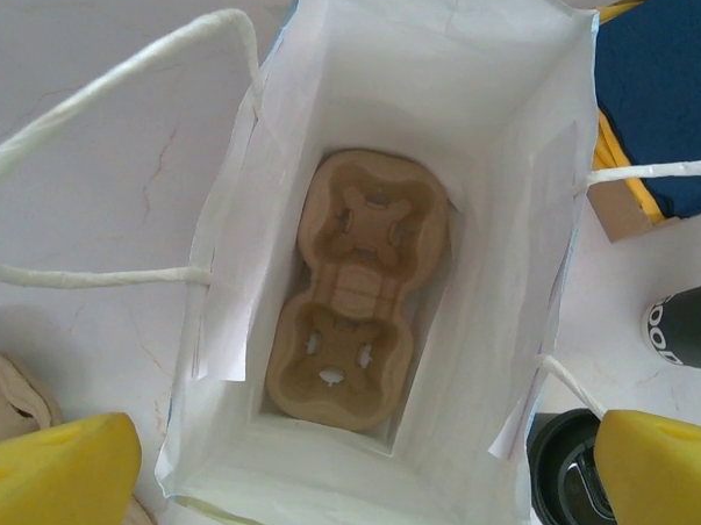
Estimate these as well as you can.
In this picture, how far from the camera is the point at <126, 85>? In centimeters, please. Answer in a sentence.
Along the camera's viewing axis, the point at <126, 85> is 43.8 centimeters out.

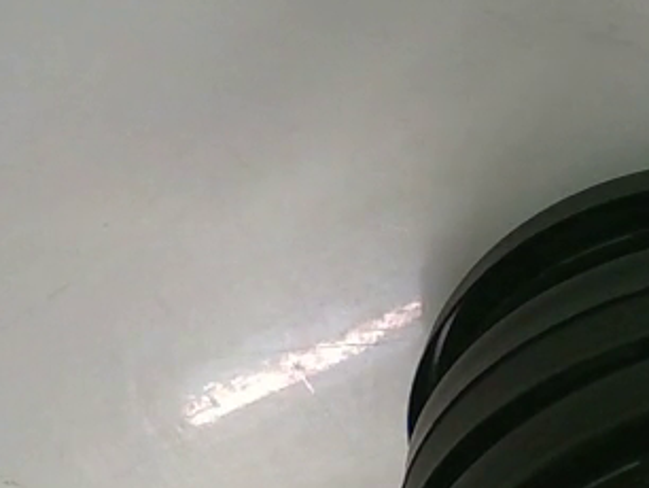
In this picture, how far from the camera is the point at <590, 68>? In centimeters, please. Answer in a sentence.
Along the camera's viewing axis, the point at <590, 68> is 12.1 centimeters out.

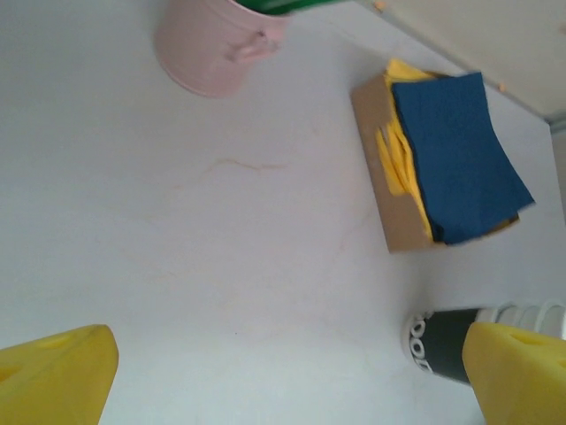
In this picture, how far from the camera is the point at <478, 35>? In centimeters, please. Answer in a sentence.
Along the camera's viewing axis, the point at <478, 35> is 57.8 centimeters out.

